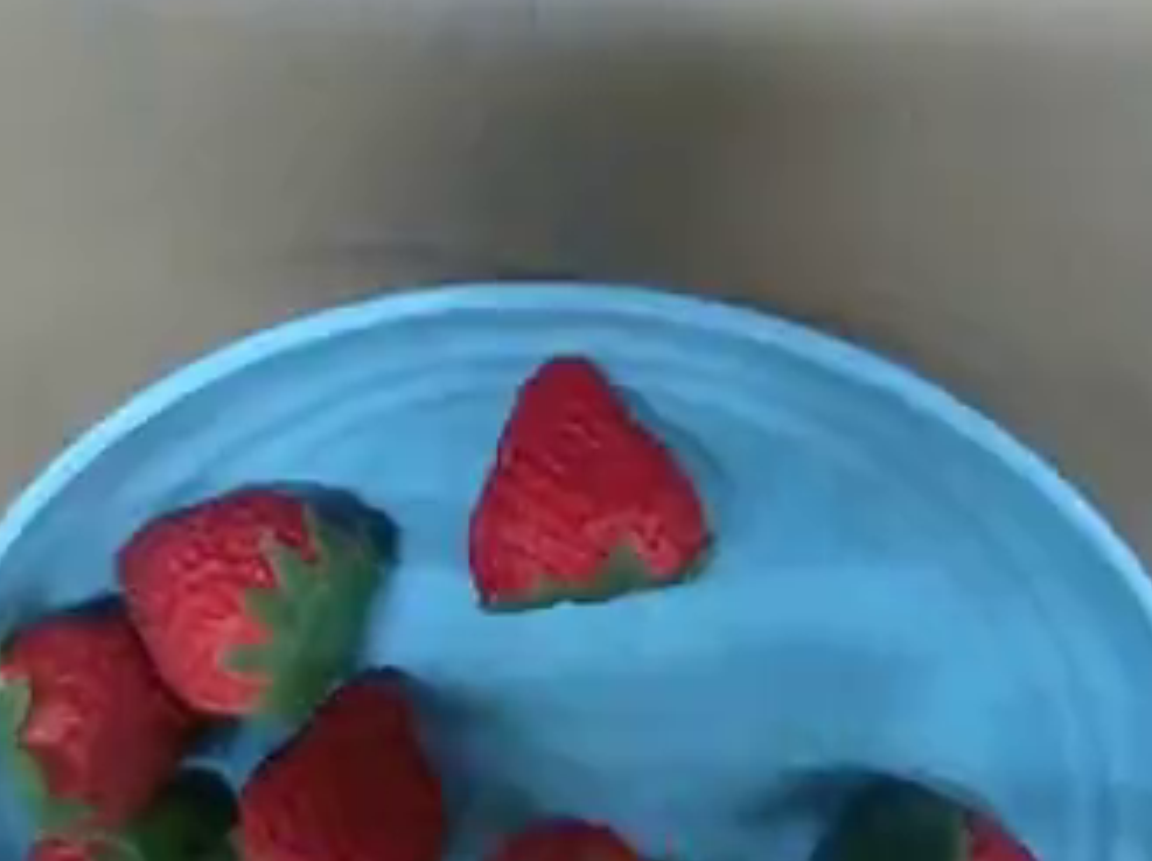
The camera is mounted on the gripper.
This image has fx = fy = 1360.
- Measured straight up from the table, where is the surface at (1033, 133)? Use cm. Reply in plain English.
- It's 0.0 cm up.
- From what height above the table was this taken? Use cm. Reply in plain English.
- The camera is at 18.9 cm.
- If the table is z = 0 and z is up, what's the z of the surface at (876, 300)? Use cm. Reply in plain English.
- It's 0.0 cm up.
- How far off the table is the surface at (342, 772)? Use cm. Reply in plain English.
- Its height is 2.4 cm.
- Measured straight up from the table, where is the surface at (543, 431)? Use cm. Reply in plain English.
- Its height is 2.2 cm.
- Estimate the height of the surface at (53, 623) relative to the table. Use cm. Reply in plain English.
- It's 2.2 cm up.
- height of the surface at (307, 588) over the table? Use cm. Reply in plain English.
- It's 2.5 cm up.
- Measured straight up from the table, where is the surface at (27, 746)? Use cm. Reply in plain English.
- It's 3.6 cm up.
